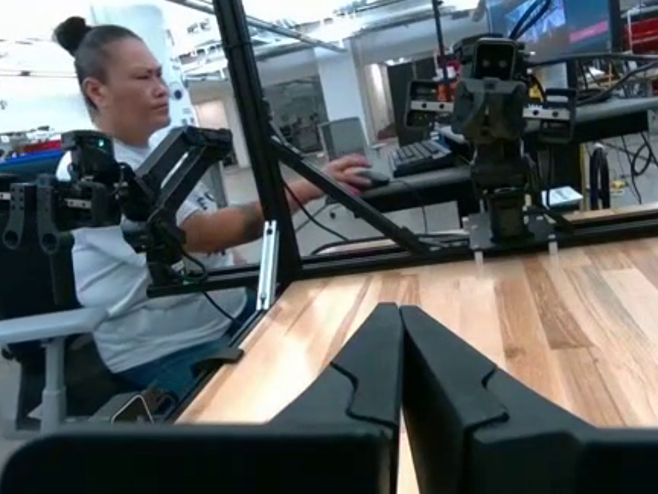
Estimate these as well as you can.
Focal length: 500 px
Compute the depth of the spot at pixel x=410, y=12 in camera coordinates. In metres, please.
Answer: about 5.076 m
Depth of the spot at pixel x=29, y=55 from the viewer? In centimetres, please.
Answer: about 483.1 cm
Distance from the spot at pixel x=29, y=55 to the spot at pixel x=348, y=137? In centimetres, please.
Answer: about 315.0 cm
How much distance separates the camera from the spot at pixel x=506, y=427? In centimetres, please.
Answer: about 5.7 cm
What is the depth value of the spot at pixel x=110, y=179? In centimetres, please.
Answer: about 78.1 cm
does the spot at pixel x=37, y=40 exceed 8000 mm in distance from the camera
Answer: no
